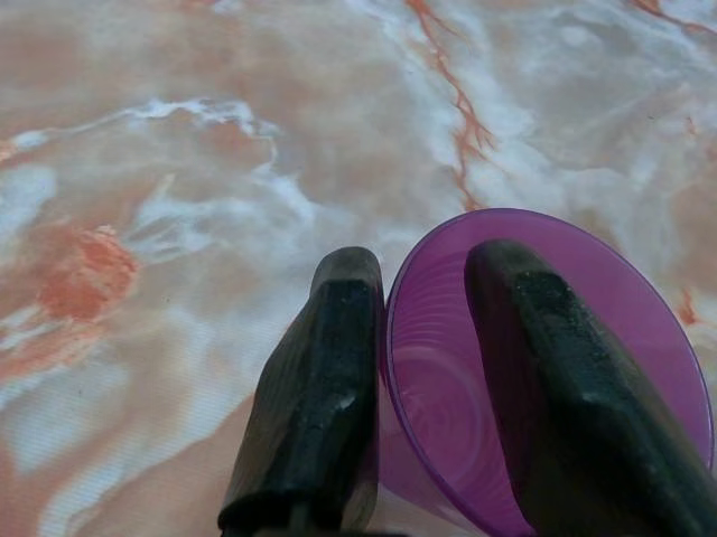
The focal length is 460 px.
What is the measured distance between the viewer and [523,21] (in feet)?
1.04

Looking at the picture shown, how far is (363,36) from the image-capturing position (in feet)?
0.93

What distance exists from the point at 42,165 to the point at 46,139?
1.7 cm

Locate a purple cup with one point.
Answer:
(448, 408)

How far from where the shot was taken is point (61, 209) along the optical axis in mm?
194

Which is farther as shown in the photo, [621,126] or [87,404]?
[621,126]

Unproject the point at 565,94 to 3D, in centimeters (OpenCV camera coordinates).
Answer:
(13.0, -10.7, 28.0)

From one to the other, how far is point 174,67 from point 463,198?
17.4 centimetres

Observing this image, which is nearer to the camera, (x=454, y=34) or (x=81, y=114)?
(x=81, y=114)

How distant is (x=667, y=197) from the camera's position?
0.803 ft

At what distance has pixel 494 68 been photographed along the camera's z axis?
284 millimetres

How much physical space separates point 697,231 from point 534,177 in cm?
8.9

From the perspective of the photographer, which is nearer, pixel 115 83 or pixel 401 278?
pixel 401 278

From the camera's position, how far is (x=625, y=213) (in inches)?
9.25

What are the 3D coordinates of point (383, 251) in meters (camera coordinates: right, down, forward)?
(0.012, -0.006, 0.203)

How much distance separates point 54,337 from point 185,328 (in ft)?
0.15

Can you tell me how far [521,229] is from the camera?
0.385 ft

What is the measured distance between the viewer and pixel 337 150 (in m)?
0.23
